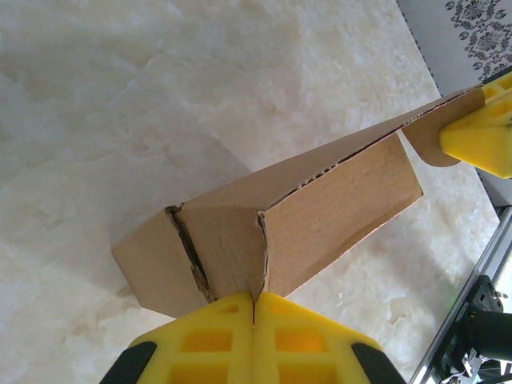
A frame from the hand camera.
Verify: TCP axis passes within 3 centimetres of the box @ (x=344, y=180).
no
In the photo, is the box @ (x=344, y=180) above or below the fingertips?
above
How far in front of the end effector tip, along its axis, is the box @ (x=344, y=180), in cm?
6.6 centimetres
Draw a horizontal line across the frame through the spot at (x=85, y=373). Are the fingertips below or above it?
above
